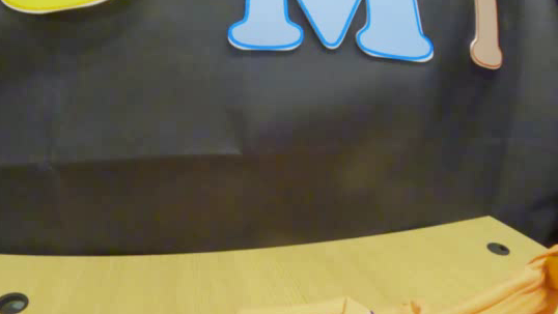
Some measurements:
- the black cloth wall located at column 205, row 148 depth estimate: 511 mm
- point column 356, row 220 camera depth: 621 mm
- farthest of point column 141, row 253 and point column 24, row 293: Point column 141, row 253
- range to point column 129, row 158: 479 mm
- closer to camera (point column 419, row 310 vs point column 370, row 215): Point column 419, row 310
- point column 108, row 273 observed depth: 446 mm
